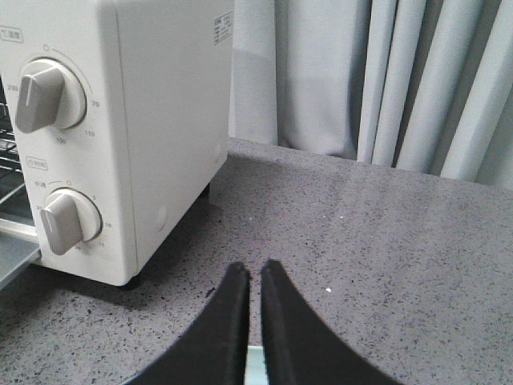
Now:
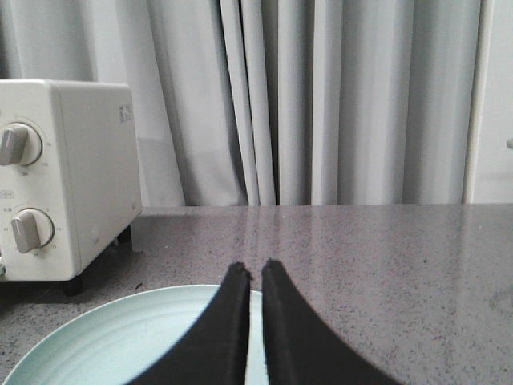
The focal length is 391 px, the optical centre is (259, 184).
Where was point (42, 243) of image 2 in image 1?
[85, 237]
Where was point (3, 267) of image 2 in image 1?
[39, 250]
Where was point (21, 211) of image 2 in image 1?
[57, 191]
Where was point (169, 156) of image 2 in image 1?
[268, 78]
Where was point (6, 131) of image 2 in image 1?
[24, 80]
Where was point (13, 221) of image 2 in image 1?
[42, 213]
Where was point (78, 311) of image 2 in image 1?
[129, 326]
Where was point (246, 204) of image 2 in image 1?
[354, 155]
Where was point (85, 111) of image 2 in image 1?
[161, 38]
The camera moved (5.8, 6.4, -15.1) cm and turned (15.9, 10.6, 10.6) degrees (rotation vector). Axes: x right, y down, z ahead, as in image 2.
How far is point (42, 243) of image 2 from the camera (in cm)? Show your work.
Match in image 1: (85, 237)
Lens distortion: small
Without the rotation = (85, 237) rotated by (-15.9, -10.6, -10.6) degrees = (-7, 415)
Parallax in y = 415 - 243 = 172 px
Pixels from centre = 415 - 184 = 231 px
Depth = (focal length × move down - pixels from centre × move ahead) / parallax = (391 × 6.4 - 231 × (-15.1)) / 172 = (2502.4 - (-3488.1)) / 172 = 5990.5 / 172 = 34.8 cm
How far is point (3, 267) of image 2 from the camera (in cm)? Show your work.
Match in image 1: (39, 250)
Lens distortion: small
Without the rotation = (39, 250) rotated by (-15.9, -10.6, -10.6) degrees = (-71, 450)
Parallax in y = 450 - 267 = 183 px
Pixels from centre = 450 - 184 = 266 px
Depth = (focal length × move down - pixels from centre × move ahead) / parallax = (391 × 6.4 - 266 × (-15.1)) / 183 = (2502.4 - (-4016.6)) / 183 = 6519 / 183 = 35.6 cm
